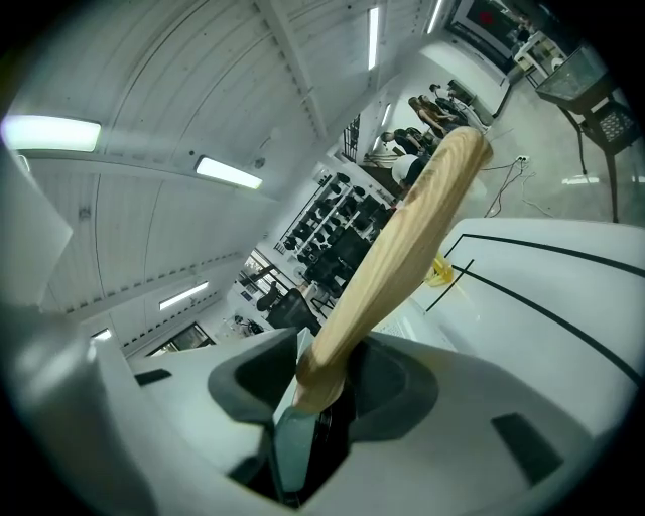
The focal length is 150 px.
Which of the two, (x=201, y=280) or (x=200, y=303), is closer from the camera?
(x=201, y=280)

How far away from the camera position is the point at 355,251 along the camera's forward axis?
2192mm

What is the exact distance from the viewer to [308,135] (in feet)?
9.024

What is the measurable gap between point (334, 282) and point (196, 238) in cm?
244.6

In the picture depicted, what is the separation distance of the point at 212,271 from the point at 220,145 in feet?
9.532

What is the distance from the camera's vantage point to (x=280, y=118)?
73.23 inches

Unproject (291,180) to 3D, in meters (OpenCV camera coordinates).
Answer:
(-0.742, -1.853, 3.474)

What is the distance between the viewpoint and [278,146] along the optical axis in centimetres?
235.3

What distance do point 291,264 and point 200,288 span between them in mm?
4468

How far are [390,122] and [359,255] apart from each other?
16.778ft

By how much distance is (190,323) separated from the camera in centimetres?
322.8

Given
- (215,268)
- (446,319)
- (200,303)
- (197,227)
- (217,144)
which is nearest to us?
(446,319)

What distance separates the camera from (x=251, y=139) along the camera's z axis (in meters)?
1.790

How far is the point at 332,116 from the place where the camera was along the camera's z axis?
2.710 meters

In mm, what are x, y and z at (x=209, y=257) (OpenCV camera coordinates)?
(-2469, 25, 2888)

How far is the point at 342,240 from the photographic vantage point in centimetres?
223.8

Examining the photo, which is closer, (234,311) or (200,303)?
(200,303)
